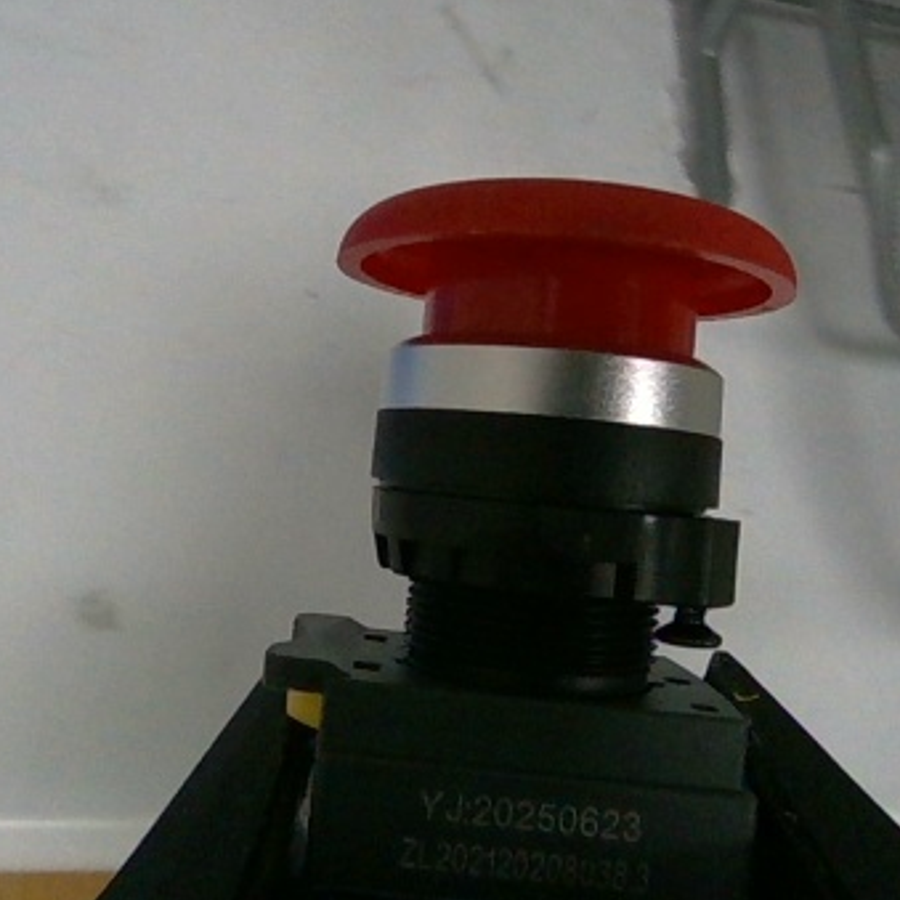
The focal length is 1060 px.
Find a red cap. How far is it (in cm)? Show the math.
Pixel: (556, 264)
Edge pixels: (341, 247), (796, 283)
Apparent size = √((796 - 341)² + (283 - 247)²) = 456 px
Actual size ≈ 3.6 cm
Distance from the camera = focal length · actual size / apparent size = 1060 · 3.6 / 456 = 8.4 cm
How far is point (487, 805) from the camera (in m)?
0.07
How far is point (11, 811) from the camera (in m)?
0.22
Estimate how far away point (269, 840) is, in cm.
7.2
